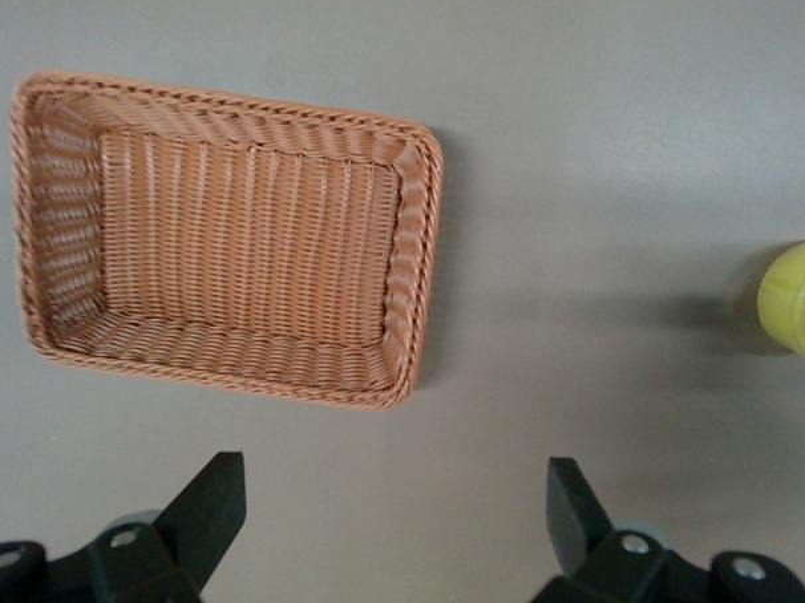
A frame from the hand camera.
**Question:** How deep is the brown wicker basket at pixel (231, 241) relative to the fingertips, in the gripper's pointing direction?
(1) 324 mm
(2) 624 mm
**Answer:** 1

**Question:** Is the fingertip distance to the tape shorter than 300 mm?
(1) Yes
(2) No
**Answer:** 2

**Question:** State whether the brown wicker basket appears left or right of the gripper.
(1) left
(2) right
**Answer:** 1

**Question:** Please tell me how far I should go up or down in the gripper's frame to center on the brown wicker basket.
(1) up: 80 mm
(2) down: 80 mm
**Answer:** 1

